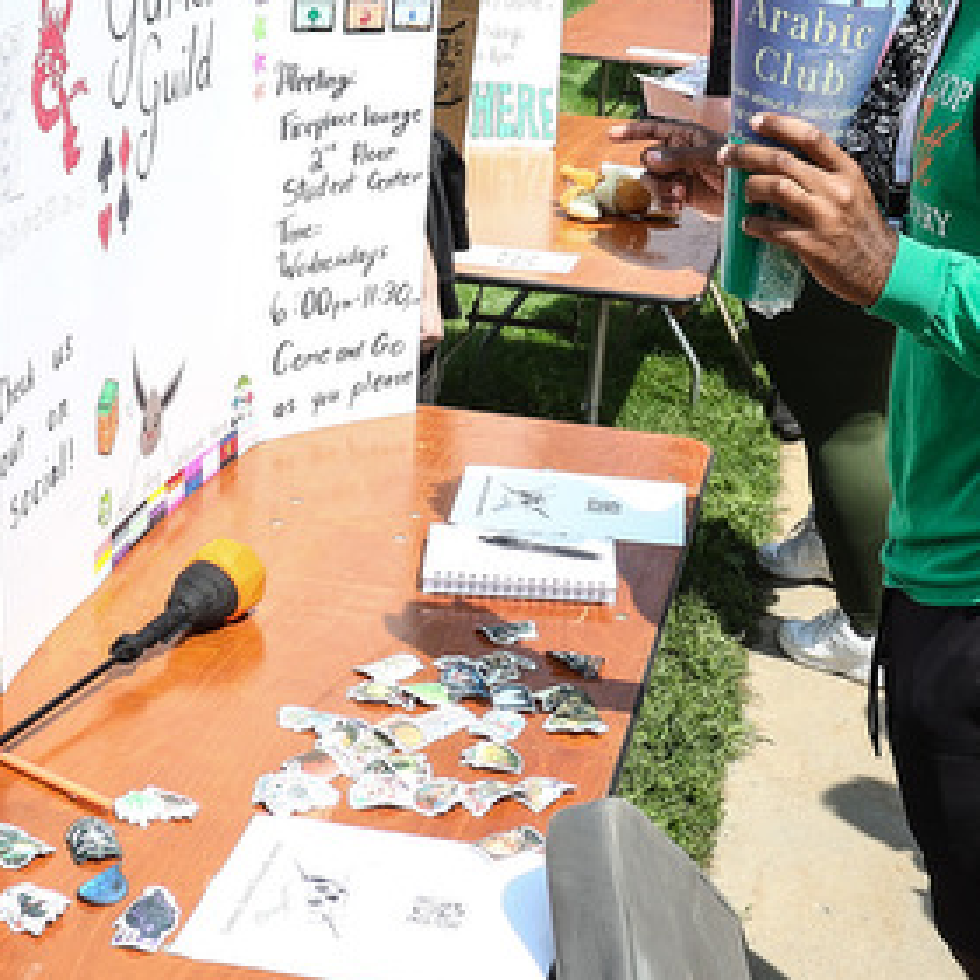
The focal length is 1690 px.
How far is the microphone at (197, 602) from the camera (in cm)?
231.8
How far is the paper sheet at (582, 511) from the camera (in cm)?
279.5
